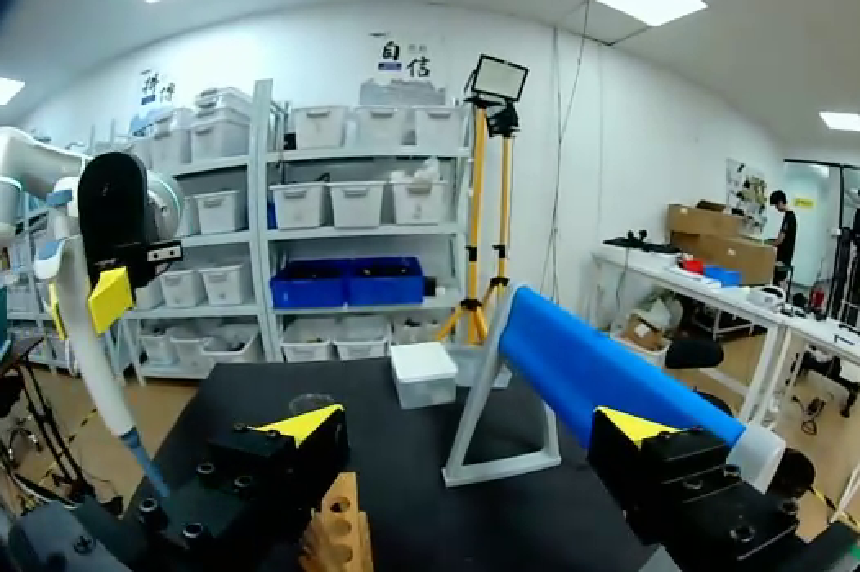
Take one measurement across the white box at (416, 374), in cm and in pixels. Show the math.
Actual span ≈ 11.0 cm
Edge pixels: (394, 378), (457, 368)
Span in the image = √((457 - 394)² + (378 - 368)²) = 64 px
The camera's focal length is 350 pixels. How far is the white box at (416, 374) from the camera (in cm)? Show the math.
Depth = focal length × actual span / span in the image = 350 × 11.0 / 64 = 60.2 cm
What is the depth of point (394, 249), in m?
2.34
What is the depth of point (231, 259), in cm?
191.7
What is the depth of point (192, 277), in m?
1.50
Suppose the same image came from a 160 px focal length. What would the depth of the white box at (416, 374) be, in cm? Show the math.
Depth = focal length × actual span / span in the image = 160 × 11.0 / 64 = 27.5 cm
